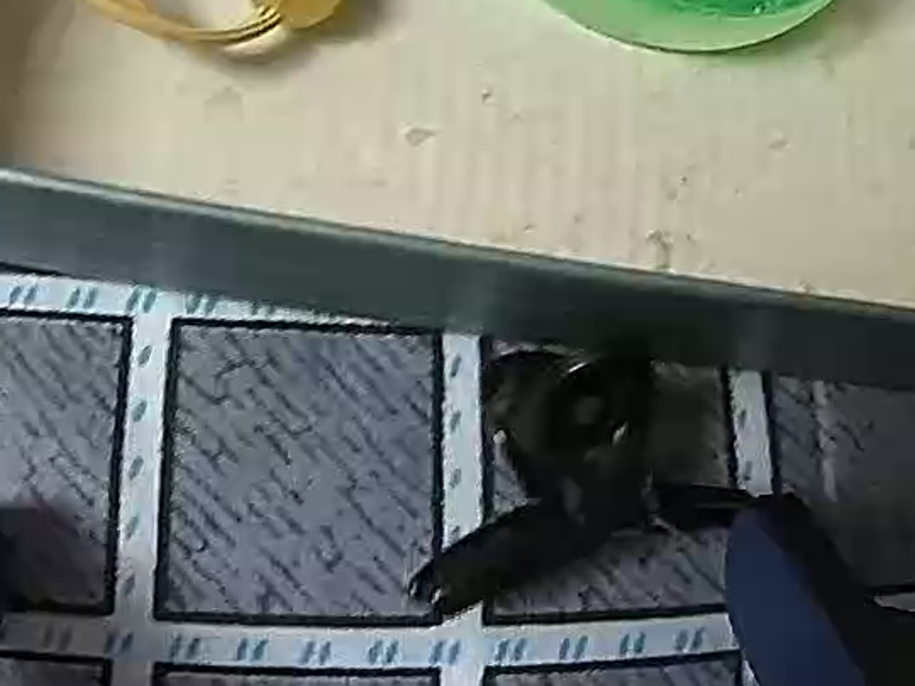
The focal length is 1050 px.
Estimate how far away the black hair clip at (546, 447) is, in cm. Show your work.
Real size ≈ 2.7 cm
Endpoints: (515, 353), (582, 557)
Size in pixels = √((582 - 515)² + (557 - 353)²) = 215 px
Depth = focal length · real size / size in pixels = 1050 · 2.7 / 215 = 13.2 cm
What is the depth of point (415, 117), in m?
0.141
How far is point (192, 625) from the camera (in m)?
0.117
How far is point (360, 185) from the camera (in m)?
0.136
